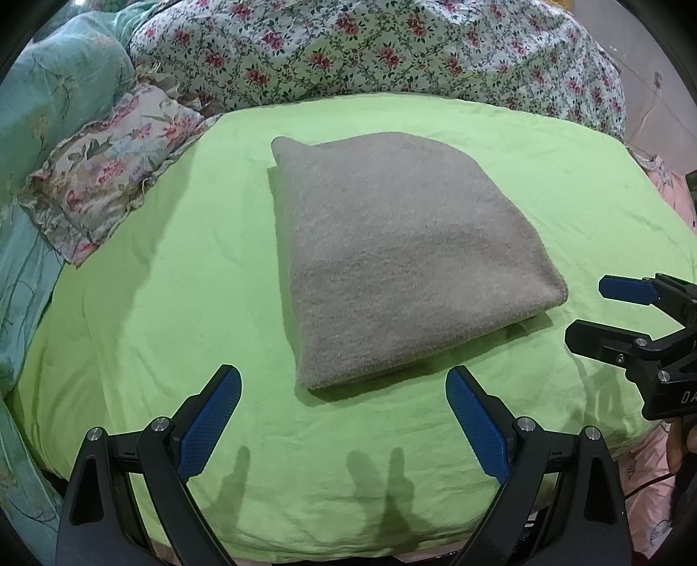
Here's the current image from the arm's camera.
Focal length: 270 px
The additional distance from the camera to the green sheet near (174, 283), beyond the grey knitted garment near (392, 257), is 7cm.
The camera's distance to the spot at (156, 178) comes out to 38cm.
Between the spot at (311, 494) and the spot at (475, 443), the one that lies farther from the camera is the spot at (311, 494).
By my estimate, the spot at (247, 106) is 48cm from the camera.
